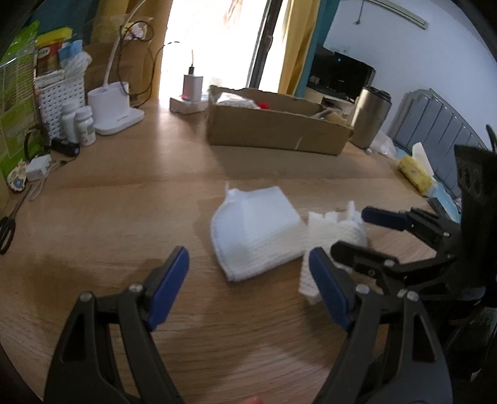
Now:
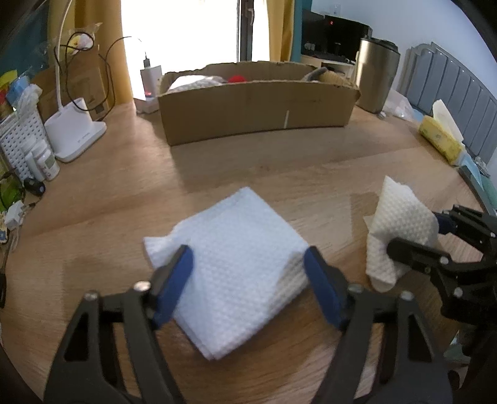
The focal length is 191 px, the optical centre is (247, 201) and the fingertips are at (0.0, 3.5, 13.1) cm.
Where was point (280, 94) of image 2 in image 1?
[299, 125]
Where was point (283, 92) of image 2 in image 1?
[300, 124]
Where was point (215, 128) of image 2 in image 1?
[248, 139]
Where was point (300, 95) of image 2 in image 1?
[311, 128]
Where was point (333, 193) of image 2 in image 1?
[327, 198]
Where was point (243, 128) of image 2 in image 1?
[267, 144]
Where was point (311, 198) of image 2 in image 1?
[312, 197]
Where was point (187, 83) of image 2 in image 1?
[232, 100]
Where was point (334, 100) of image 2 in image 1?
[334, 135]
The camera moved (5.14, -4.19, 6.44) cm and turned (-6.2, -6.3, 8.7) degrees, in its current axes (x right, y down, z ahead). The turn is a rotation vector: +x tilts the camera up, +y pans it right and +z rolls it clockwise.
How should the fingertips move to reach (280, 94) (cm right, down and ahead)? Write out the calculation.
In image 1: (299, 125)
Lens distortion: large, but it mostly cancels out here
Without the rotation = (299, 125) rotated by (6.2, 6.3, -8.7) degrees = (311, 87)
Parallax in x = 311 - 280 = 31 px
Pixels from centre = 311 - 247 = 64 px
Depth = (focal length * move right - pixels from centre * move ahead) / parallax = (191 * 5.14 - 64 * 6.44) / 31 = (981.74 - 412.16) / 31 = 569.58 / 31 = 18.4 cm
Right of the camera ~ 3.6 cm
Down from the camera ~ -11.8 cm
From the fingertips = (right, down, depth) - fingertips = (3.6, -11.8, 18.4) - (0.0, 3.5, 13.1) = (3.6, -15.3, 5.3) cm
Would the fingertips close on that exact spot? no
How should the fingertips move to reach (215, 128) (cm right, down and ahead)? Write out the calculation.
In image 1: (248, 139)
Lens distortion: small
Without the rotation = (248, 139) rotated by (6.2, 6.3, -8.7) degrees = (258, 114)
Parallax in x = 258 - 215 = 43 px
Pixels from centre = 258 - 247 = 11 px
Depth = (focal length * move right - pixels from centre * move ahead) / parallax = (191 * 5.14 - 11 * 6.44) / 43 = (981.74 - 70.84) / 43 = 910.9 / 43 = 21.2 cm
Right of the camera ~ -3.8 cm
Down from the camera ~ -8.6 cm
From the fingertips = (right, down, depth) - fingertips = (-3.8, -8.6, 21.2) - (0.0, 3.5, 13.1) = (-3.8, -12.1, 8.1) cm
Would the fingertips close on that exact spot? no
